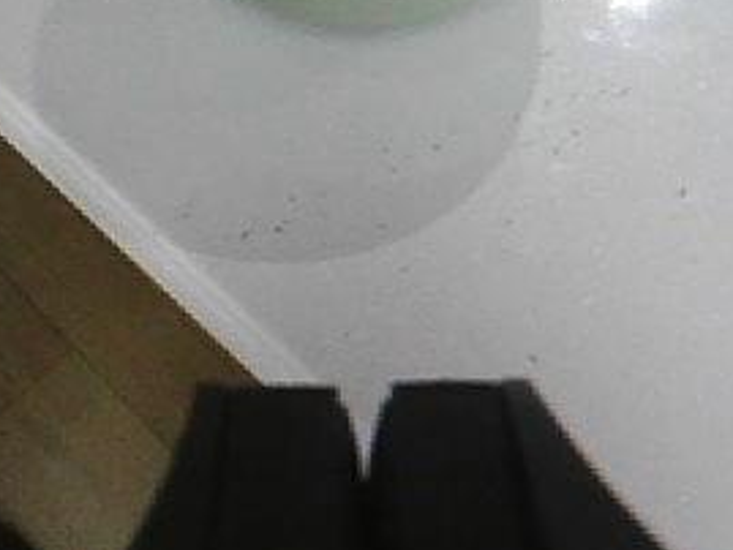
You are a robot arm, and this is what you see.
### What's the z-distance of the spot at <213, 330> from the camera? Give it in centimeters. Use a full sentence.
From the lens, the spot at <213, 330> is about 34.6 centimeters away.

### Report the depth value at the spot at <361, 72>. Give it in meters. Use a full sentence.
From the lens, the spot at <361, 72> is about 0.367 meters away.

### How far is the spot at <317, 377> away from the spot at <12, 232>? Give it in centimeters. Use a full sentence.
Taking depth into account, the spot at <317, 377> and the spot at <12, 232> are 91.1 centimeters apart.

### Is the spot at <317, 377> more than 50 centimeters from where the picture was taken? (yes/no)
No.

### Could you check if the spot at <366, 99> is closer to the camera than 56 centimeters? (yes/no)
Yes.

